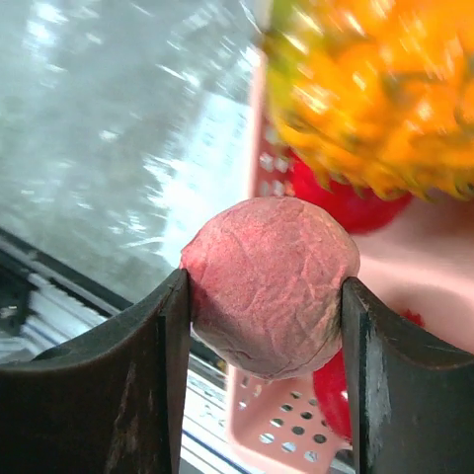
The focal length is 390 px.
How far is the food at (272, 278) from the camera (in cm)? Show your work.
Real size ≈ 6.5 cm
Endpoints: (257, 198), (292, 376)
Size in pixels = √((292 − 257)² + (376 − 198)²) = 181 px
Distance = focal length × real size / size in pixels = 390 × 6.5 / 181 = 14.0 cm
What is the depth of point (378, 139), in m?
0.116
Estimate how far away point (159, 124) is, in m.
0.323
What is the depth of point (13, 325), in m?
0.426
